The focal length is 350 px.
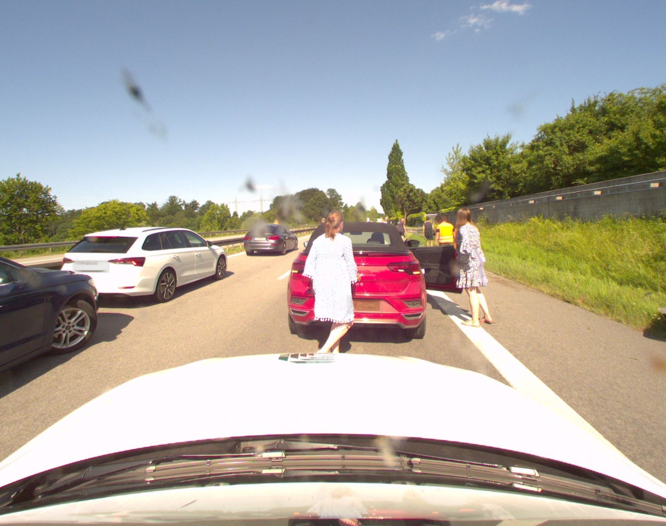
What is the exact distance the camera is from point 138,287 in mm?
5936

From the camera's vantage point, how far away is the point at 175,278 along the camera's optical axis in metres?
7.03

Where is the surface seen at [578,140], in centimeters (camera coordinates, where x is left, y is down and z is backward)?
(-1216, -615, -1817)

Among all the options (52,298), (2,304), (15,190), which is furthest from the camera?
(15,190)

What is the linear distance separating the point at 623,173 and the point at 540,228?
344 cm

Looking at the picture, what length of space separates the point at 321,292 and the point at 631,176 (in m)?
13.5

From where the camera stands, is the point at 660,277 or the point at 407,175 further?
the point at 407,175

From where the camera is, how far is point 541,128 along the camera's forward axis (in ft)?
59.7

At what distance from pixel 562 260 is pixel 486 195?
18.2 meters

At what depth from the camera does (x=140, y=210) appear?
41.7 m

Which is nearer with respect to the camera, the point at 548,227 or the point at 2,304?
the point at 2,304

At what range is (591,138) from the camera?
16.4 metres

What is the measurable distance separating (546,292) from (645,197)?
7151mm

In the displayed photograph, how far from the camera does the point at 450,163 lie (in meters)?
39.3

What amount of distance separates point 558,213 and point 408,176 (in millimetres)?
45682

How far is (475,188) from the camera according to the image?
28.6 m

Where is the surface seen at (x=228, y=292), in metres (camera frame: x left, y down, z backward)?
(2.31, 0.62, -7.57)

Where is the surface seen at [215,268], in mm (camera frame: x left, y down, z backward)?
(3113, 141, -8957)

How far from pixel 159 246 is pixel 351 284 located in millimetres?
4394

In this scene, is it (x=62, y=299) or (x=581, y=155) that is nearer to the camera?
(x=62, y=299)

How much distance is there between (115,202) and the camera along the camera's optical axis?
39.2 m

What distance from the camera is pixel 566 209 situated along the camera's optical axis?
637 inches

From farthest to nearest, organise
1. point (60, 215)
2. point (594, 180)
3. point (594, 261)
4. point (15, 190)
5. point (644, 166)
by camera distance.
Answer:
1. point (60, 215)
2. point (15, 190)
3. point (594, 180)
4. point (644, 166)
5. point (594, 261)
